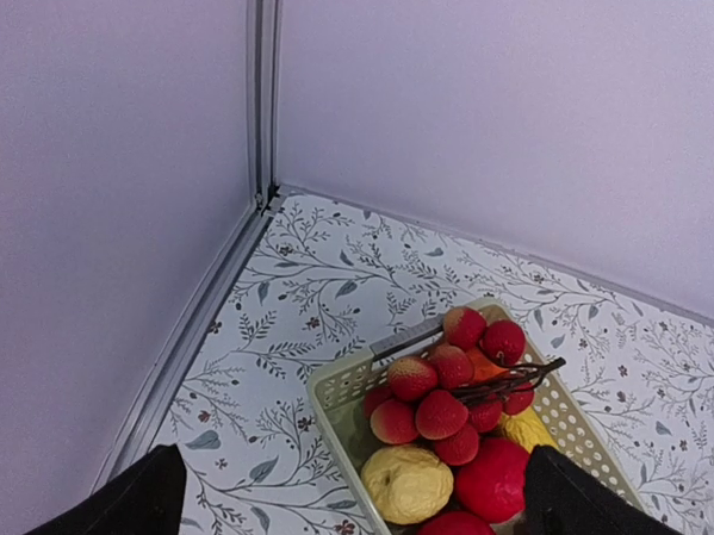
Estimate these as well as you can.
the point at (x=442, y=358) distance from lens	32.0 centimetres.
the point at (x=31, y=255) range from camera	20.1 centimetres.
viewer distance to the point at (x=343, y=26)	39.8 centimetres.
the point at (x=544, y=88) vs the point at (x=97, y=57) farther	The point at (x=544, y=88).
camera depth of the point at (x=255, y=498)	31.1 centimetres.
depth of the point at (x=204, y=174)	42.3 centimetres.
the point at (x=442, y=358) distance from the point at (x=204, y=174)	31.5 centimetres.
